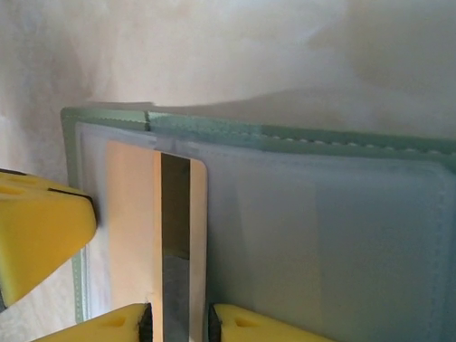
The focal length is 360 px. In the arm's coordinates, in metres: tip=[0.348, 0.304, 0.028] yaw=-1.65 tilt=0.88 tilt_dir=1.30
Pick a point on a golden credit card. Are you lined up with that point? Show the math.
Golden credit card: at (132, 211)
Where the gripper would land if it went straight down: (193, 314)
Gap right in the image ≈ -0.034 m
Gap up in the image ≈ 0.019 m
Image right, in the arm's axes = (cos(yaw), sin(yaw)) = (cos(-1.65), sin(-1.65)) = (-0.079, -0.997)
Image up, in the arm's axes = (-sin(yaw), cos(yaw)) = (0.997, -0.079)
Move = gap right × image right + gap up × image up = -0.034 × (-0.079, -0.997) + 0.019 × (0.997, -0.079) = (0.022, 0.032) m
Goal = tip + move = (0.348, 0.304) + (0.022, 0.032) = (0.370, 0.336) m
Length of the move = √(0.022² + 0.032²) = 0.039 m
Lined up (within 0.02 m)? 0.039 ≥ 0.02, so no
